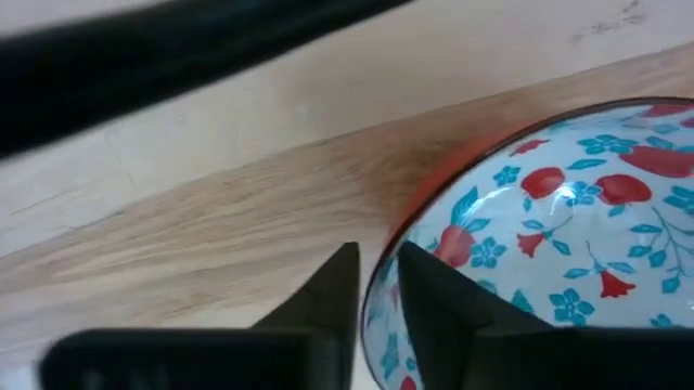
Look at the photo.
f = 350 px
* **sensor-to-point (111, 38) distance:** 110 millimetres
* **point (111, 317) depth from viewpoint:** 164 millimetres
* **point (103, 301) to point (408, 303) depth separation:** 66 millimetres
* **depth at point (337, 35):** 115 millimetres
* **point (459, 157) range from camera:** 140 millimetres
